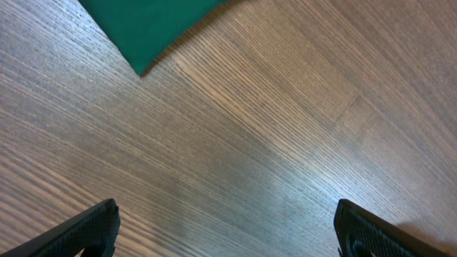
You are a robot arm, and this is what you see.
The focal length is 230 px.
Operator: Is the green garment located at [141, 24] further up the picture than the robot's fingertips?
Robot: Yes.
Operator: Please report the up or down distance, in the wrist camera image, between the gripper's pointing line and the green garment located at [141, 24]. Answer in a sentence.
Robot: I'd say 2.6 inches up.
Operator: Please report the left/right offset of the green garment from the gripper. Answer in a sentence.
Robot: I'd say 2.3 inches left.
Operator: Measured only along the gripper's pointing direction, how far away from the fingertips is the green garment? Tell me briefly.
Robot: Roughly 3.9 inches.
